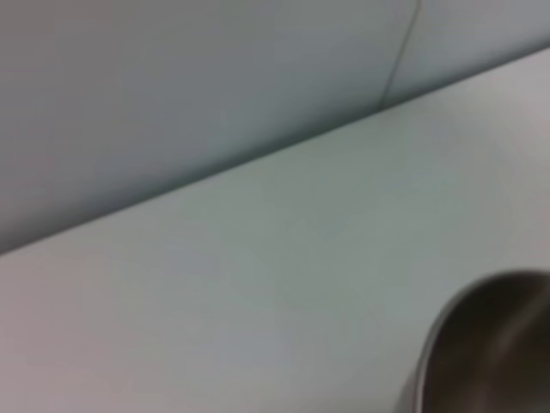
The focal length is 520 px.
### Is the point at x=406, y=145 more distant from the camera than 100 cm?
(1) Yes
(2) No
(2) No

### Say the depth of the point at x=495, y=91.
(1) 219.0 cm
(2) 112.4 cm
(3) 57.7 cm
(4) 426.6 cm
(3) 57.7 cm

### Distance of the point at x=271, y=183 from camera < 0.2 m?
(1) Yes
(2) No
(2) No

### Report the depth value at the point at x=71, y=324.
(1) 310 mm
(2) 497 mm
(1) 310 mm

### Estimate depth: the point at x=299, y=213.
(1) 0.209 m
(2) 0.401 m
(2) 0.401 m

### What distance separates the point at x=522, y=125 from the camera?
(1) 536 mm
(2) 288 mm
(1) 536 mm

